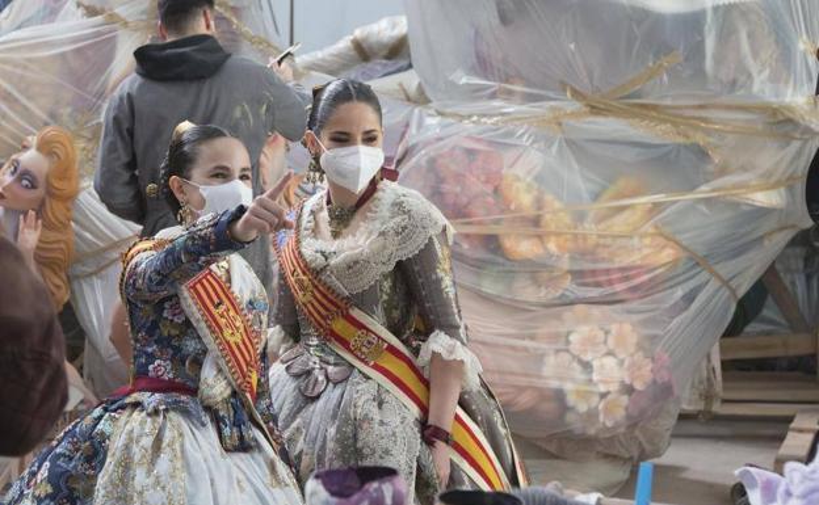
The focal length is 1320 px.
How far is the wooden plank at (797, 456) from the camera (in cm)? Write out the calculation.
Opposite edges: (773, 470), (818, 430)
Actual size ≈ 20.4 cm
Size in the image = √((818 - 773)² + (470 - 430)²) = 60 px
Distance from the camera = focal length × actual size / size in the image = 1320 × 20.4 / 60 = 448.8 cm
